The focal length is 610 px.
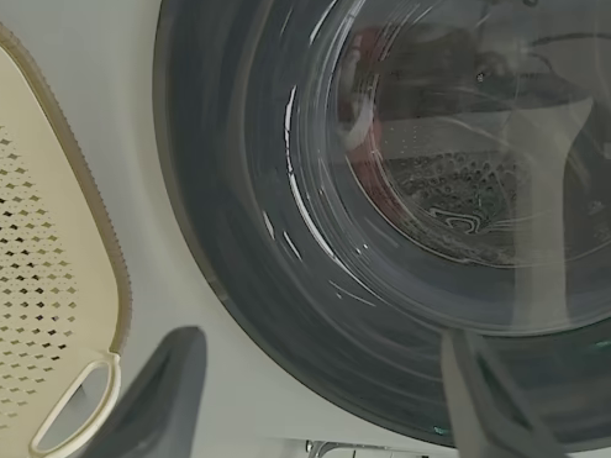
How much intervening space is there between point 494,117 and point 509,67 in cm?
3.5

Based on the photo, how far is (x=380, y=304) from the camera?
1.557 feet

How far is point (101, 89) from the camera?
1.455 feet

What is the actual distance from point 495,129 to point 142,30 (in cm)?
25.3

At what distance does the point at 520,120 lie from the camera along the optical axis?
0.43 meters

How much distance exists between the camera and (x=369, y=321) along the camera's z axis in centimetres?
46.4

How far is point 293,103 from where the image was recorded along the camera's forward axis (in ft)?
1.44

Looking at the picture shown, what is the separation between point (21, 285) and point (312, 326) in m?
0.24

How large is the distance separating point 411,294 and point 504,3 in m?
0.22

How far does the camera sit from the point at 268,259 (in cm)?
44.0

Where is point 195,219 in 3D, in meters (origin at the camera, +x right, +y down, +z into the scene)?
(-0.075, -0.005, 0.422)

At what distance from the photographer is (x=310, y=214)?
1.520 ft

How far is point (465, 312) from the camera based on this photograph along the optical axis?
0.47m

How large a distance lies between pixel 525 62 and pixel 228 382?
0.35 metres

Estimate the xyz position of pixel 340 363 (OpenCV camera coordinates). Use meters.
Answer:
(0.027, 0.104, 0.450)

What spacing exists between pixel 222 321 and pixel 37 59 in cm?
23.7

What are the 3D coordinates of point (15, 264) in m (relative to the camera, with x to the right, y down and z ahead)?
(-0.232, 0.030, 0.491)

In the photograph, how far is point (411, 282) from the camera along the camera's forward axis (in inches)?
19.01
